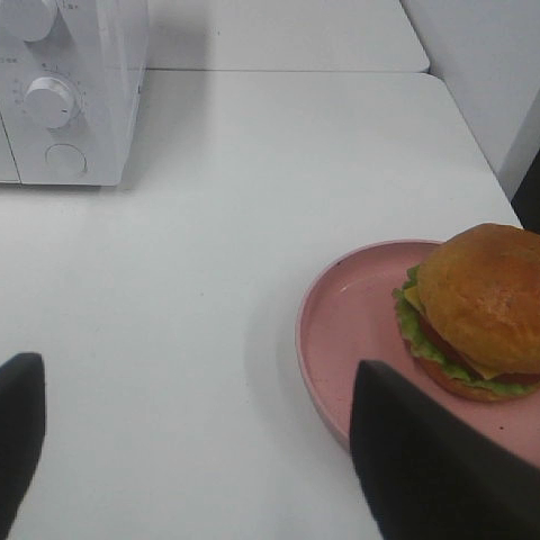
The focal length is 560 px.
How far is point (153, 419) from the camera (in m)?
0.369
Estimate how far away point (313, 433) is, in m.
0.360
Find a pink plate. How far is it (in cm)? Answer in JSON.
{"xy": [347, 321], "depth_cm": 41.5}
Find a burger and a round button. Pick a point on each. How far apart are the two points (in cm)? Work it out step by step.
Burger: at (479, 308), depth ≈ 33.1 cm
Round button: at (64, 158), depth ≈ 48.2 cm
Difference across the image ≈ 30.1 cm
Depth difference = 48.2 − 33.1 = 15.1 cm
Straight-line distance = √(difference across the image² + depth difference²) = √(30.1² + 15.1²) = 33.7 cm
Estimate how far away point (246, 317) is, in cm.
42.2
